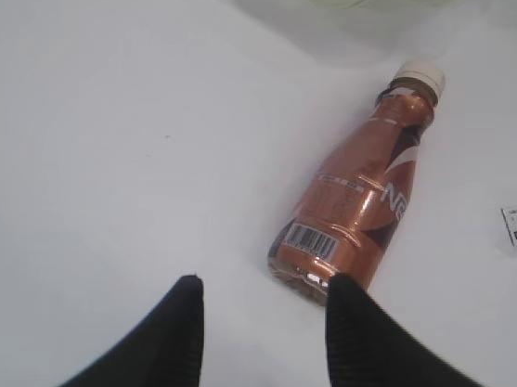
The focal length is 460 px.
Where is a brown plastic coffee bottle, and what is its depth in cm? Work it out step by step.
Location: (346, 216)
Endpoints: (330, 155), (408, 203)
Size in the image = √((408 - 330)² + (203 - 155)²) = 92 px
Physical size ≈ 5.2 cm
Depth = focal length · physical size / size in the image = 460 · 5.2 / 92 = 26.0 cm
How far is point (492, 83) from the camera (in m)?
0.339
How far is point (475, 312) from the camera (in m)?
0.283
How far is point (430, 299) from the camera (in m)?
0.284
